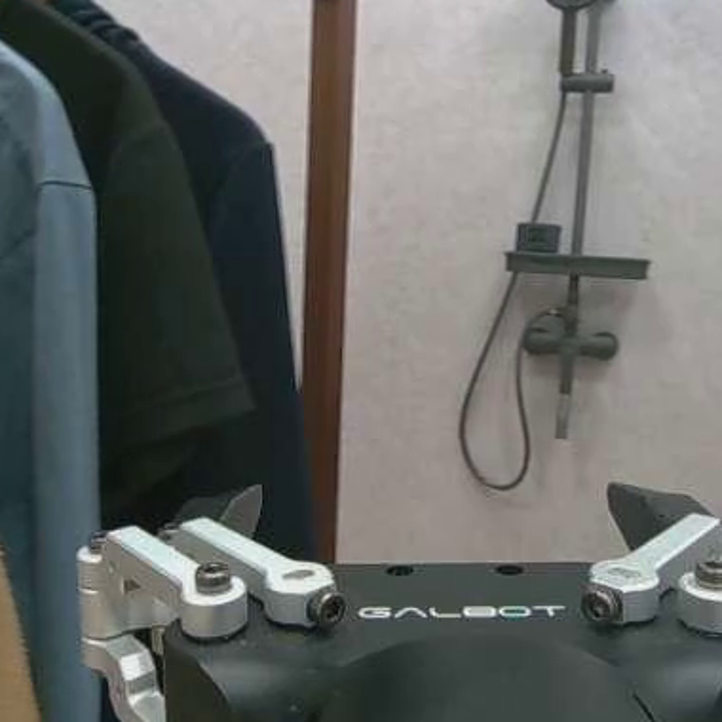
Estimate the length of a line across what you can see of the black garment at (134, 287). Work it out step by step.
Real size ≈ 25.2 cm
Endpoints: (71, 26), (180, 472)
Size in the image = √((180 - 71)² + (472 - 26)²) = 459 px
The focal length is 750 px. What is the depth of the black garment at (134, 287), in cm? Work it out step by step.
Distance = focal length · real size / size in the image = 750 · 25.2 / 459 = 41.2 cm
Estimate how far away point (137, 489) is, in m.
0.389
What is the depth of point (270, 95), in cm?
170.0
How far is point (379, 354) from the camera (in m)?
1.681
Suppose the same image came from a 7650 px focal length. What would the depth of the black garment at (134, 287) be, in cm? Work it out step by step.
Distance = focal length · real size / size in the image = 7650 · 25.2 / 459 = 420.0 cm
